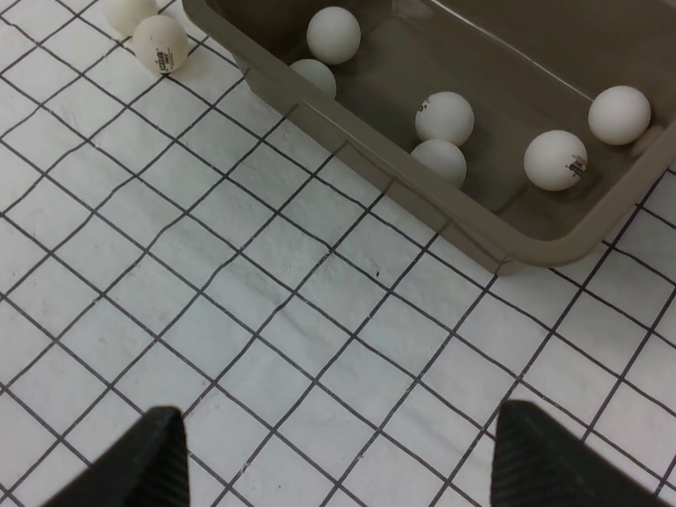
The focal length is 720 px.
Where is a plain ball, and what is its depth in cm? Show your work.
Location: (619, 110)
Edge pixels: (599, 95), (639, 135)
Span in the image = √((639 − 599)² + (135 − 95)²) = 57 px
True span ≈ 4.0 cm
Depth = focal length × true span ÷ span in the image = 720 × 4.0 ÷ 57 = 50.5 cm
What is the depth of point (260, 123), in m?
0.525
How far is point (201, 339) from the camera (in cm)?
45.1
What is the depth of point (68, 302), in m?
0.461
